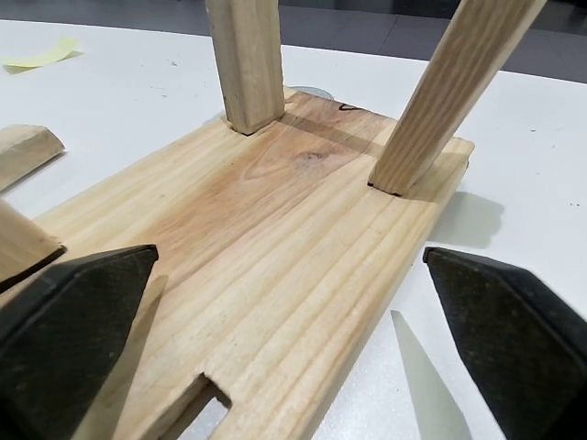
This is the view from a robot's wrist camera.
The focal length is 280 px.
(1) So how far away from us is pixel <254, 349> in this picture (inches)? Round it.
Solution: 3 in
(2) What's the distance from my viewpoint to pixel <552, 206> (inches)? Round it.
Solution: 6 in
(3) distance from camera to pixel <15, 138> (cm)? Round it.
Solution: 18 cm
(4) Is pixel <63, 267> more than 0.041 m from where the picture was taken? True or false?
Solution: true
